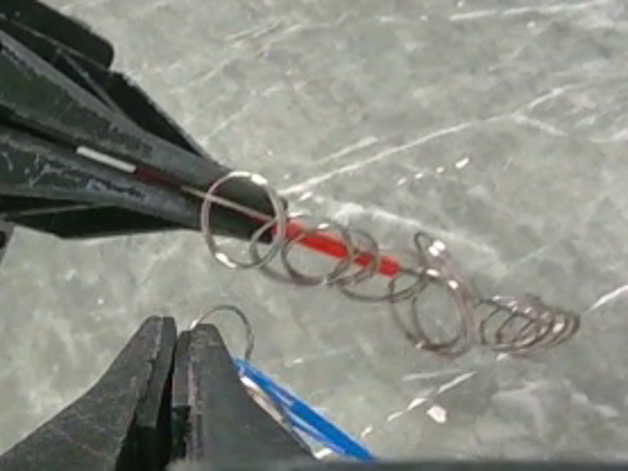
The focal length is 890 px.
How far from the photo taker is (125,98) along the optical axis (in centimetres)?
24.9

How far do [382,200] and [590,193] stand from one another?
9.8cm

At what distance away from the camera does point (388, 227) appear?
44.1 centimetres

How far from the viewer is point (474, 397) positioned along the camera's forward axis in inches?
14.87

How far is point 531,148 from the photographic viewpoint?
434 mm

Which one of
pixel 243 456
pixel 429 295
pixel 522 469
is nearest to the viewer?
pixel 522 469

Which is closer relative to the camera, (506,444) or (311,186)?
(506,444)

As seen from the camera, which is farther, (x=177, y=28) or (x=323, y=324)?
(x=177, y=28)

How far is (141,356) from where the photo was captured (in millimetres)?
121

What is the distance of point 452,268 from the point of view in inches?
16.34

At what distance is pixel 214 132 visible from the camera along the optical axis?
530mm

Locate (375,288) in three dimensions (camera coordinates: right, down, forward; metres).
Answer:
(0.028, 0.025, 0.426)

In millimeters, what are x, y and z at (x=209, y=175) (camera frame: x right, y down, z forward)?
(-25, -14, 209)

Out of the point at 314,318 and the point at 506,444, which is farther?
the point at 314,318

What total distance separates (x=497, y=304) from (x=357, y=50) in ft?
0.629

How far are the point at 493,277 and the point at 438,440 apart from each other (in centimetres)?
7.8

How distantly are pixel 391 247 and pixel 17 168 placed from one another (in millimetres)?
257

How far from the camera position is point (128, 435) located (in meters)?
0.091

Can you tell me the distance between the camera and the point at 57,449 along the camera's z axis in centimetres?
8.7

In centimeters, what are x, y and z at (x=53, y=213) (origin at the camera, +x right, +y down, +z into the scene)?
(-7.3, -0.6, 24.4)

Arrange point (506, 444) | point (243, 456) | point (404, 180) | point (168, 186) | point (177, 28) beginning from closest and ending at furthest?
1. point (243, 456)
2. point (168, 186)
3. point (506, 444)
4. point (404, 180)
5. point (177, 28)

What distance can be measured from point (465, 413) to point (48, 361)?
23.6 centimetres
